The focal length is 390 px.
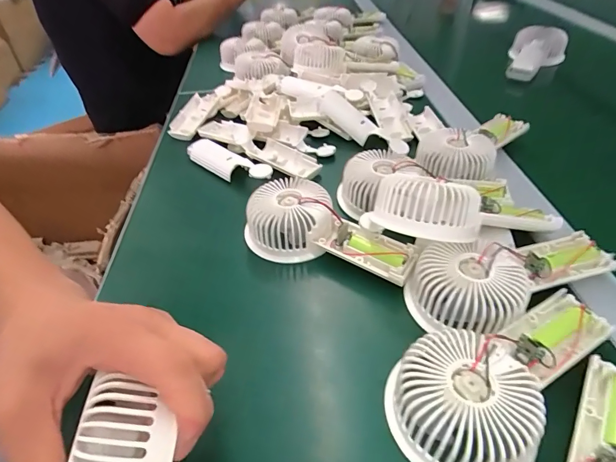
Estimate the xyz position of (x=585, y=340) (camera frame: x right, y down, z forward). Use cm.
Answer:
(18.7, 7.4, 26.0)

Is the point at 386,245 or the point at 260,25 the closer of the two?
the point at 386,245

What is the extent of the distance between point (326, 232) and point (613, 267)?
0.23 meters

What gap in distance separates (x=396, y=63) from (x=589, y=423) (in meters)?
0.52

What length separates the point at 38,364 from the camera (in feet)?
0.61

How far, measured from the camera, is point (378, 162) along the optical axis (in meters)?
0.40

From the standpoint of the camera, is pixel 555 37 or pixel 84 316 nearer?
pixel 84 316

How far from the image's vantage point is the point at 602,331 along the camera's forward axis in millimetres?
263

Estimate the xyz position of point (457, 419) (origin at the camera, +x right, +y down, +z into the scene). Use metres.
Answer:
(0.081, 0.102, 0.209)

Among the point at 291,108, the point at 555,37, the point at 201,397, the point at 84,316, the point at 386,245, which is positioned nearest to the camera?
the point at 201,397

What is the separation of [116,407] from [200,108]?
0.45 m

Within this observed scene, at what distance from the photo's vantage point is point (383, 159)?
396mm

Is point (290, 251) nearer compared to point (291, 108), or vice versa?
point (290, 251)

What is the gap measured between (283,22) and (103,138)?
1.386 ft

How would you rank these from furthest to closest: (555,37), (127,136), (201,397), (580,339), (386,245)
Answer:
(127,136) > (555,37) > (386,245) > (580,339) > (201,397)

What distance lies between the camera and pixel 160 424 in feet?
0.57

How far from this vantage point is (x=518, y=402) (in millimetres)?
214

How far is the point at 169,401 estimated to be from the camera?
0.559 ft

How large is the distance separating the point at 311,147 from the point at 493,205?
0.24 metres

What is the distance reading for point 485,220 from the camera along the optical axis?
333 millimetres

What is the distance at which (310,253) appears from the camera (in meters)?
0.35

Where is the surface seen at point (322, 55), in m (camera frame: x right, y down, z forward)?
(0.023, -0.281, 0.617)

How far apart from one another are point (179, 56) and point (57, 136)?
326mm
